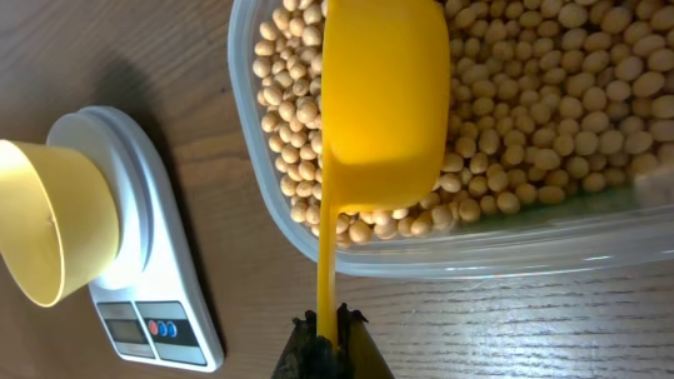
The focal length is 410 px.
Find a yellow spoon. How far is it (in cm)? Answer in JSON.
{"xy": [385, 46], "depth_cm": 10.6}
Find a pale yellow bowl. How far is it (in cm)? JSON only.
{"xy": [49, 195], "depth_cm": 24.2}
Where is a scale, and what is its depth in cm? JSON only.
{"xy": [149, 303], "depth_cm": 32.0}
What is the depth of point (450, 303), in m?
0.196
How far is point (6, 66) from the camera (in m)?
0.445
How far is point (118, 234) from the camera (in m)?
0.289
